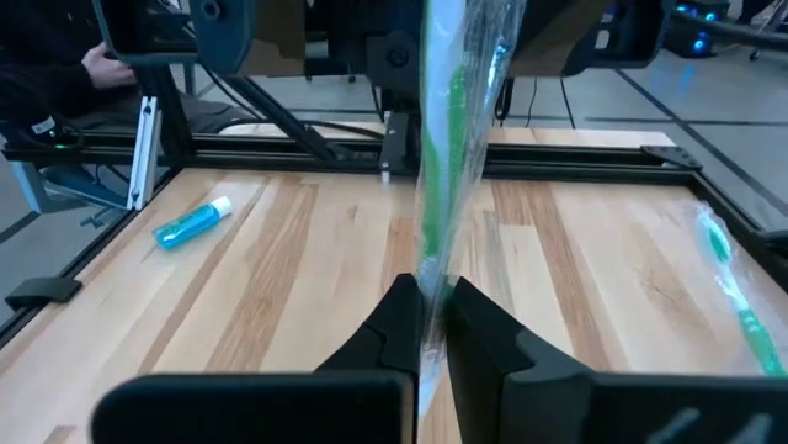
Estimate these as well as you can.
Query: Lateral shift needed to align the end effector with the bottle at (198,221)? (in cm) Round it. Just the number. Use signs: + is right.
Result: -24
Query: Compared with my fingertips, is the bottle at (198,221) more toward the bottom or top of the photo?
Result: top
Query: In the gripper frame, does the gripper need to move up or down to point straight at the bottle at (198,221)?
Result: down
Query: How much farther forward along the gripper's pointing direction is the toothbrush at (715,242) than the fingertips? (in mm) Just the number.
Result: 117
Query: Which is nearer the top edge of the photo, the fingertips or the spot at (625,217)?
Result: the spot at (625,217)
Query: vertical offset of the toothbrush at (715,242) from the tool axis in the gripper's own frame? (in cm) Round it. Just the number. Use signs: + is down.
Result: 4
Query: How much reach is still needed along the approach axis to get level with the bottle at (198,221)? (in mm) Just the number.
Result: 340
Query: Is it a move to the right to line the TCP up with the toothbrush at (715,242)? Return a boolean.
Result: true
